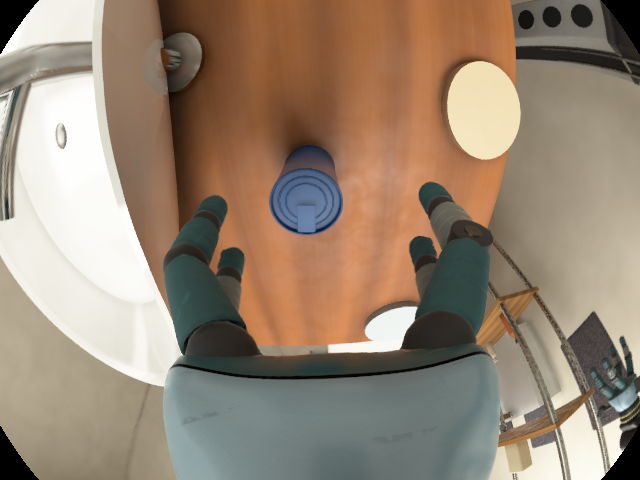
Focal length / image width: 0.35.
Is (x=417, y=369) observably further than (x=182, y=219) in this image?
No

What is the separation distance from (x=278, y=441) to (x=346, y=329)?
417 millimetres

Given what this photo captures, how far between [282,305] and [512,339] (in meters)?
1.198

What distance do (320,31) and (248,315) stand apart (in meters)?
0.430

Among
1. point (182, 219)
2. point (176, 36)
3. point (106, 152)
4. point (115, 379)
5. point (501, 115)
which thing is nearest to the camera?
point (106, 152)

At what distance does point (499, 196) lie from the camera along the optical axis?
3.549 ft

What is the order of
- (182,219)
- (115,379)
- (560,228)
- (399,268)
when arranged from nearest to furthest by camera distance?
(182,219) < (399,268) < (560,228) < (115,379)

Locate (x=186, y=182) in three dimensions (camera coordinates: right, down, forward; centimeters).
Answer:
(-16.1, -6.9, 23.0)

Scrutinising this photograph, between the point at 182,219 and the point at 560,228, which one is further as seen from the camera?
the point at 560,228

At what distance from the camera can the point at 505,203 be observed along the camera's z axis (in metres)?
1.032

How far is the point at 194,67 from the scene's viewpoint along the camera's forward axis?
147mm

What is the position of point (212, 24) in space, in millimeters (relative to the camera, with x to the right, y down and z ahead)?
(-106, -213, 127)

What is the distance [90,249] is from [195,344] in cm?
49.2

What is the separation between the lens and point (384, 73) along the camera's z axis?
0.549 ft

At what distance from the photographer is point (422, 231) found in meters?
0.276

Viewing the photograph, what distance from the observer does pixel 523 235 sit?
2.929 feet

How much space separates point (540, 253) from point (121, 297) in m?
1.642

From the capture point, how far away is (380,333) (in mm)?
397

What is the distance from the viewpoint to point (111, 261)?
293 mm

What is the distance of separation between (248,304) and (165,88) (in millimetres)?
337

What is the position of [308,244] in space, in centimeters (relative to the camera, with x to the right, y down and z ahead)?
(-1.5, 0.6, 28.6)

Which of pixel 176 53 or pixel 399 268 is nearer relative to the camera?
pixel 176 53

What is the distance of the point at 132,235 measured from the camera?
0.265 feet
